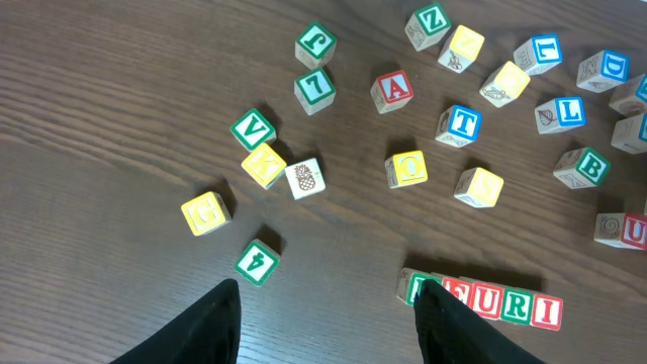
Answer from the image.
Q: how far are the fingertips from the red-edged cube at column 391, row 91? 26.0cm
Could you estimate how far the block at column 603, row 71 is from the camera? 34.2cm
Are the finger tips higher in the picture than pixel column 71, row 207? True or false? false
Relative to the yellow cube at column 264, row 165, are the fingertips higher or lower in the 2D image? lower
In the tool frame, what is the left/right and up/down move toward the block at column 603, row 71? right by 29.1cm and up by 2.7cm
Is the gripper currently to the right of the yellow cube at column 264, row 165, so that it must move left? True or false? true
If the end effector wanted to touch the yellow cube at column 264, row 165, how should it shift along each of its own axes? left by 5.5cm, down by 4.5cm and forward by 20.3cm
